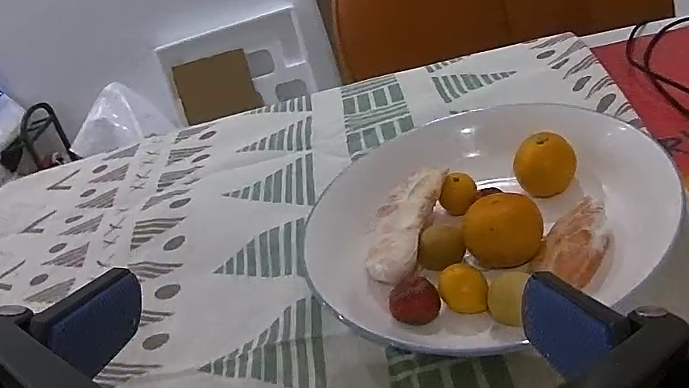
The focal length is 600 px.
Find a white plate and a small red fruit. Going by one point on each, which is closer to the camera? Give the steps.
White plate: pixel (623, 168), depth ≈ 31.1 cm
Small red fruit: pixel (415, 302), depth ≈ 28.0 cm
Depths: 28.0 < 31.1
Closer: small red fruit
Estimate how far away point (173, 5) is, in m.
1.786
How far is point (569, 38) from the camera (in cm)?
53.8
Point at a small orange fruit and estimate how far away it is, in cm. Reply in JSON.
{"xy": [543, 164], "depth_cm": 33.2}
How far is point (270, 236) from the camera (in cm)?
39.0
